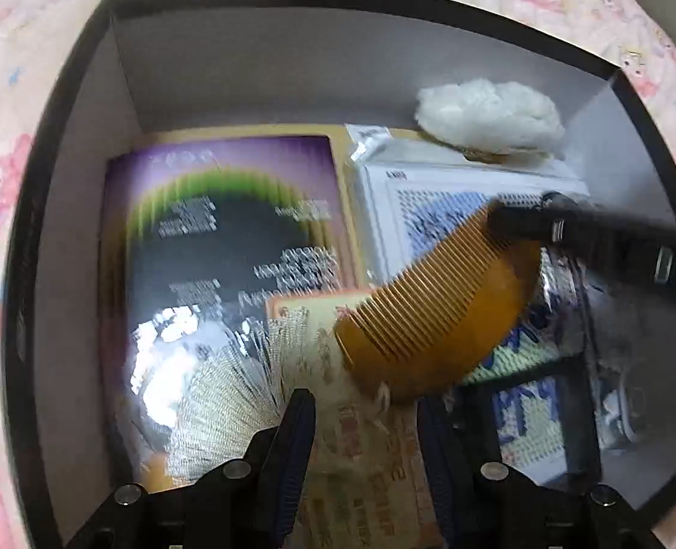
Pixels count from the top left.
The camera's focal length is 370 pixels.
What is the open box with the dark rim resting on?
The box is resting on a pink patterned surface.
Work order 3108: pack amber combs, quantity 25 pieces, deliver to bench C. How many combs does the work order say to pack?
25 pieces
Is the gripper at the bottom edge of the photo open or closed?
It is open, with a gap between its two black fingers.
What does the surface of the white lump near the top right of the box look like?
Soft and fluffy
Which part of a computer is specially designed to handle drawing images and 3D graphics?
The graphics processor (GPU)
As seen in the photo, which lies farther from the camera: the purple carton @ [221, 227] or the white cotton wad @ [487, 113]?
The white cotton wad is farther.
At what distance from the camera does the black box @ [63, 166] appear?
93 millimeters, roughly.
